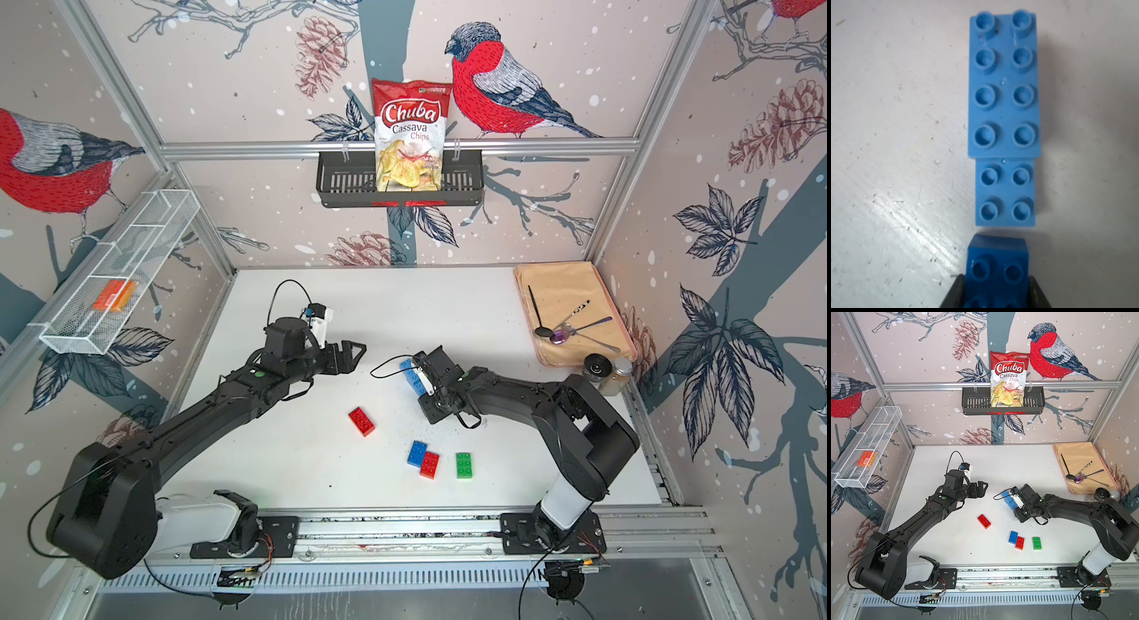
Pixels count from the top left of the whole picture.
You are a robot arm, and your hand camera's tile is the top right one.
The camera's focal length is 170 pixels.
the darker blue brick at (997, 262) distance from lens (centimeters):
7.9
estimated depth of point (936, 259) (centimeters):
10.7
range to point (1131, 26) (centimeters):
8.9
